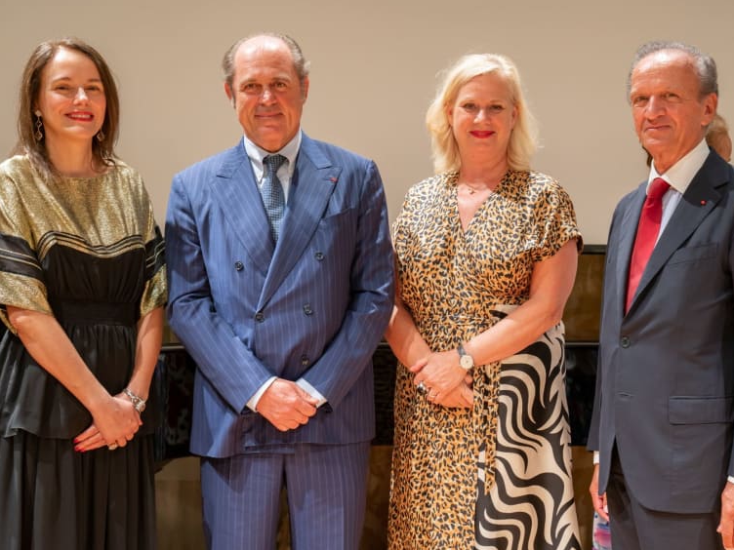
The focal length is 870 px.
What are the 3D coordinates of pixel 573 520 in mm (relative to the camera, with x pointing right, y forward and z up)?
(635, 2674, -756)

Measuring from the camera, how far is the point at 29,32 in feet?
12.9

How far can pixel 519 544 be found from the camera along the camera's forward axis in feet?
8.72

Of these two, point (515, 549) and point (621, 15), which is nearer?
point (515, 549)

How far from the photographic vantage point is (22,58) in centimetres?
395

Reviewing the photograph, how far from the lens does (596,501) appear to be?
96.5 inches

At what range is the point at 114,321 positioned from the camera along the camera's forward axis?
2.54 metres

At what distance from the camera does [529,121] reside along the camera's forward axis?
112 inches

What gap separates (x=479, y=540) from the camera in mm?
2642

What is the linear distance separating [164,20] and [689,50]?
8.52 feet

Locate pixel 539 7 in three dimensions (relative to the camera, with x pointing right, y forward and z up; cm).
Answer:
(85, 426, 132)

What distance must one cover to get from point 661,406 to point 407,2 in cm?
271

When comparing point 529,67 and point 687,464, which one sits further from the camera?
point 529,67

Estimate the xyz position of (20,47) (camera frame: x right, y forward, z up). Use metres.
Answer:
(-1.57, 3.94, 1.03)

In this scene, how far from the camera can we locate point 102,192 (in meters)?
2.56

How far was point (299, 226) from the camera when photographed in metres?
2.59

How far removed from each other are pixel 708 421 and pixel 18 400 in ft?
5.87

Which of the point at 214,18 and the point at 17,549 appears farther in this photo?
the point at 214,18

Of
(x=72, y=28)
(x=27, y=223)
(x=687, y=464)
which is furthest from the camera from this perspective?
(x=72, y=28)

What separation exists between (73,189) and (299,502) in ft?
3.69

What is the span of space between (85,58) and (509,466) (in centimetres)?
175

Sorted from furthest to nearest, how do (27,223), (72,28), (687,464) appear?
1. (72,28)
2. (27,223)
3. (687,464)

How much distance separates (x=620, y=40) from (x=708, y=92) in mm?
2204
